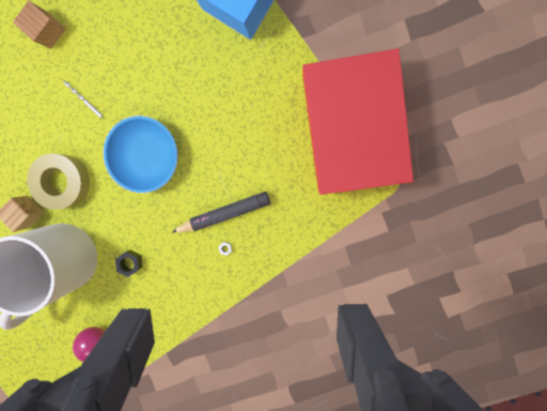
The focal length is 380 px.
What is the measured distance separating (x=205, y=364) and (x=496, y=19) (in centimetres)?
49.3

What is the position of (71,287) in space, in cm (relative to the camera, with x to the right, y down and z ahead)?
(-21.8, 8.8, 41.3)

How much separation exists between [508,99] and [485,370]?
300mm

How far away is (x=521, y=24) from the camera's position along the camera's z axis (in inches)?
15.34

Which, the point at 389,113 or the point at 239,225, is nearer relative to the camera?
the point at 389,113

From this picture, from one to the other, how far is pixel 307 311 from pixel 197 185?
0.629 ft

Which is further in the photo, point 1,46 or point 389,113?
point 1,46

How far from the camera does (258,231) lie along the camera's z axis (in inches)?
17.12

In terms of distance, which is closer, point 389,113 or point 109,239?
point 389,113

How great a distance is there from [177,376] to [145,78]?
349mm

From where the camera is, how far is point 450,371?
437 mm

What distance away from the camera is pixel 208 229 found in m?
0.439

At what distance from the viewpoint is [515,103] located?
1.308ft

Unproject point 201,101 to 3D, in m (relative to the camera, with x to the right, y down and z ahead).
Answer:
(-0.079, -0.115, 0.423)

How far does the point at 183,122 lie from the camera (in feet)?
1.400

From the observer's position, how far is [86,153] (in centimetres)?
43.9

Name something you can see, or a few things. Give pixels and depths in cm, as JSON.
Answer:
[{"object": "mug", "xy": [33, 272], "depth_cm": 45.0}, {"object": "bowl", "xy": [140, 154], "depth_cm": 43.0}, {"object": "box", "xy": [358, 122], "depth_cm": 36.2}, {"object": "marker", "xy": [225, 212], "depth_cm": 41.9}, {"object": "nut", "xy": [222, 250], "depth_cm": 43.6}, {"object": "ball", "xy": [86, 341], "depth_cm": 42.7}]

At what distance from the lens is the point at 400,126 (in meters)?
0.359
